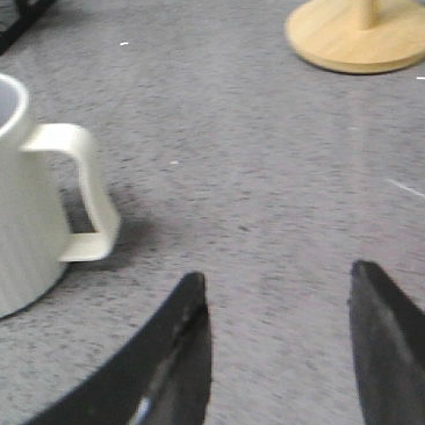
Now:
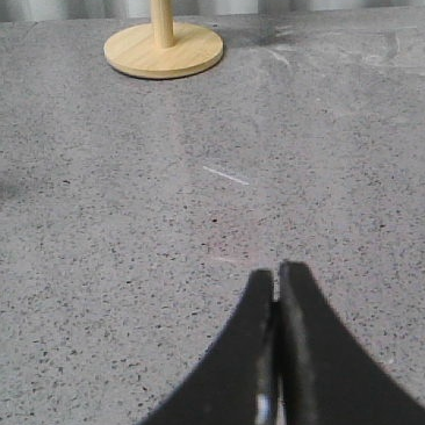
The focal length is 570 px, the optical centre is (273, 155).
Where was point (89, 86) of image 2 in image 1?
[267, 78]
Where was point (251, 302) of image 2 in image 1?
on the gripper
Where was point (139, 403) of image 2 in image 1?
out of view
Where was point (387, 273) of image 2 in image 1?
out of view
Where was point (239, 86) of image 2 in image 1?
out of view
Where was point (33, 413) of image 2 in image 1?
out of view
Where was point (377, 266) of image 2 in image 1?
out of view
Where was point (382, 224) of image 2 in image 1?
out of view
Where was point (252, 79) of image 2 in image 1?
out of view
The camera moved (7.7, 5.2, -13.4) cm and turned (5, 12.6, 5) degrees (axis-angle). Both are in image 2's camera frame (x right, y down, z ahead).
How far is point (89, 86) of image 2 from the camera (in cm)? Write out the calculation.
Same point in image 1: (267, 78)
Lens distortion: small
Corrected for the turn = (267, 78) rotated by (-5, -12.6, -5) degrees = (135, 133)
Parallax in y = 133 - 86 = 47 px
Pixels from centre = 133 - 155 = -22 px
Depth = (focal length × move down - pixels from centre × move ahead) / parallax = (570 × 5.2 - (-22) × (-13.4)) / 47 = (2964 - 294.8) / 47 = 2669.2 / 47 = 56.8 cm
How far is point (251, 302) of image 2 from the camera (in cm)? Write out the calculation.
Same point in image 1: it moves with the camera, so can't triangulate
Depth by eye ≈ 9.7 cm
